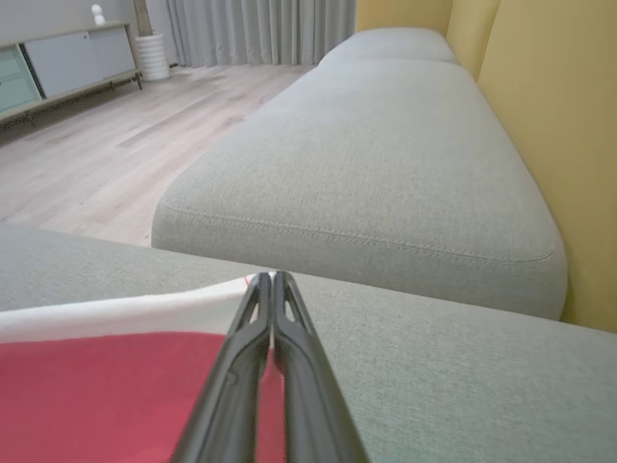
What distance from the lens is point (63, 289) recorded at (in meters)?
0.243

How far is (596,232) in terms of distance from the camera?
38.2 cm

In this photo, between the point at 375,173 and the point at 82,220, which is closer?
the point at 375,173

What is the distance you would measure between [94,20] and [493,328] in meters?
3.252

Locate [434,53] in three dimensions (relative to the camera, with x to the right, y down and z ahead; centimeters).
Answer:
(48.8, -69.6, 135.3)

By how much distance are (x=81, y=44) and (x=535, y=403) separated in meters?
2.845

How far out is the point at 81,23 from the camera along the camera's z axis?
235.6cm

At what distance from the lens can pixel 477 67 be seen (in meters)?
1.214

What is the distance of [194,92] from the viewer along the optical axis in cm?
246.7

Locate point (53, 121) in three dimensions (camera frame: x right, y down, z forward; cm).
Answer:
(-174.6, -76.3, 200.1)

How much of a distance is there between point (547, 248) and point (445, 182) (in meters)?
0.137

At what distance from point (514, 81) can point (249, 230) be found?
0.734m

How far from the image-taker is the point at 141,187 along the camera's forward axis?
3.999ft

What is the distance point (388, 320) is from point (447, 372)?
0.052 metres

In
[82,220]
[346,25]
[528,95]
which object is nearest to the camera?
[528,95]

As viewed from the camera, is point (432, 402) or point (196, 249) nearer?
point (432, 402)

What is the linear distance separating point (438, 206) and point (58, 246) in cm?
43.6

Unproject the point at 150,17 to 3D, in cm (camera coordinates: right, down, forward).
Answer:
(-155.0, -210.9, 304.7)

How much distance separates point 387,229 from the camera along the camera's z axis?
38.8 centimetres

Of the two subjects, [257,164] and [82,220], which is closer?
[257,164]

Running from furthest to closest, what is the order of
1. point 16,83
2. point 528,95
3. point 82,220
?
point 16,83 → point 82,220 → point 528,95

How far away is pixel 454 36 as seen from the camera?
5.542 ft

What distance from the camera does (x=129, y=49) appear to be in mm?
2457
